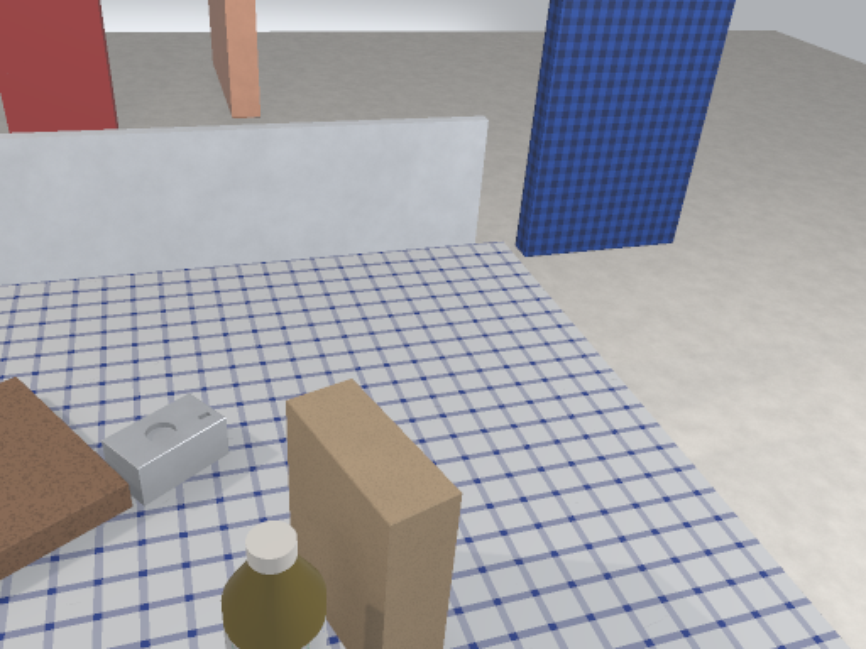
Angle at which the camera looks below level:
32 deg
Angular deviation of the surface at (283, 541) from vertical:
89 deg
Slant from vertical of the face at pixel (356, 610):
0 deg
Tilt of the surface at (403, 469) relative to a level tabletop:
0 deg
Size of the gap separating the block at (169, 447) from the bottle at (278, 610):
199 mm
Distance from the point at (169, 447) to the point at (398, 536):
308 mm
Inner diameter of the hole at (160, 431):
27 mm
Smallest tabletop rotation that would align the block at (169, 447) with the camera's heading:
36 deg
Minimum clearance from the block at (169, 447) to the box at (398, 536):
146 mm
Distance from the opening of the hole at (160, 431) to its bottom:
6 mm
